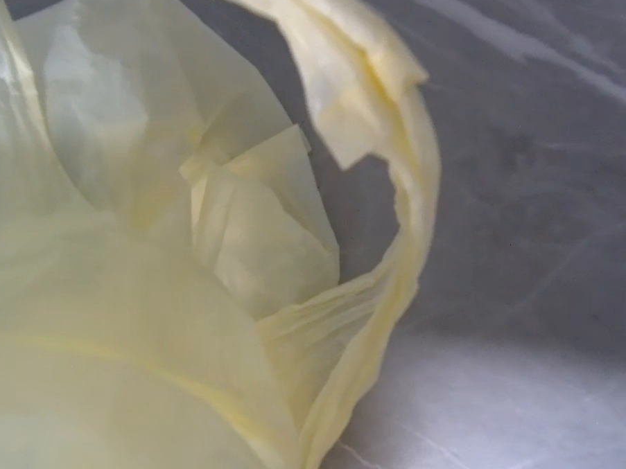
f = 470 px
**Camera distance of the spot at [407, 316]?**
133 mm.

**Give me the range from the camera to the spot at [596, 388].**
120 mm.

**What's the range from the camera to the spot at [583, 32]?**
117 mm.

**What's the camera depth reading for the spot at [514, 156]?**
123 mm.

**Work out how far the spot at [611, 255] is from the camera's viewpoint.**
118 mm.

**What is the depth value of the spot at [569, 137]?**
119 mm.

